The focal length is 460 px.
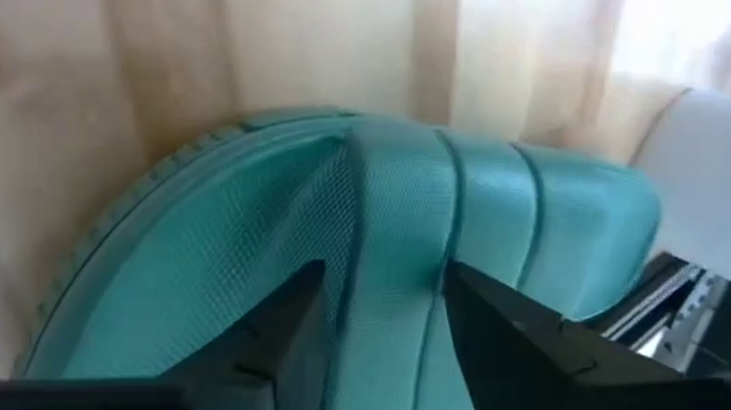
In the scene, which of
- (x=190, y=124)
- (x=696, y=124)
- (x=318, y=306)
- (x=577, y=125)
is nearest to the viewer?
(x=318, y=306)

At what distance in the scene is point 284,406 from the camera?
2.36 inches

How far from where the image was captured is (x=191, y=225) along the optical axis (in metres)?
0.090

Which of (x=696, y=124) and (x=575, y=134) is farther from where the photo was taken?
(x=696, y=124)

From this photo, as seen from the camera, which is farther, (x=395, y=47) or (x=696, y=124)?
(x=696, y=124)

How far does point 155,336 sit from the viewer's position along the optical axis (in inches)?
3.65

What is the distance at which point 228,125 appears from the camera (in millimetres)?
110

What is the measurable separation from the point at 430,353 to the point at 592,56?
0.146 metres

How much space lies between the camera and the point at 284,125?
0.341ft

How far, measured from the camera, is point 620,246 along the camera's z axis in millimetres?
150

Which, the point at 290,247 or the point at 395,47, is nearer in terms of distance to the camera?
the point at 290,247

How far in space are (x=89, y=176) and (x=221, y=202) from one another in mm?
31

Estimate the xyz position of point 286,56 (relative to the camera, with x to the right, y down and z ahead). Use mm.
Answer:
(-20, -37, 112)

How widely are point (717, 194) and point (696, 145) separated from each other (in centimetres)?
3.0

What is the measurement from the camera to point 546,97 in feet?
0.595

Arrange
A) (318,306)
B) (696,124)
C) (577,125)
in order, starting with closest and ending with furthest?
(318,306) < (577,125) < (696,124)

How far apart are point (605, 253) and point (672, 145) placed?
0.170 meters

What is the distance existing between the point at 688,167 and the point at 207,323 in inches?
11.01

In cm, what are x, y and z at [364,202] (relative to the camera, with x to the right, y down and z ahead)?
(0.0, 0.0, 9.4)

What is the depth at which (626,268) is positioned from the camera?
161 millimetres

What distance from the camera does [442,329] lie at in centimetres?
11.8

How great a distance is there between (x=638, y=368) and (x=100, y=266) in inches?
3.54

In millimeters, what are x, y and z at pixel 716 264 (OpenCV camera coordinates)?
(202, 34, 268)
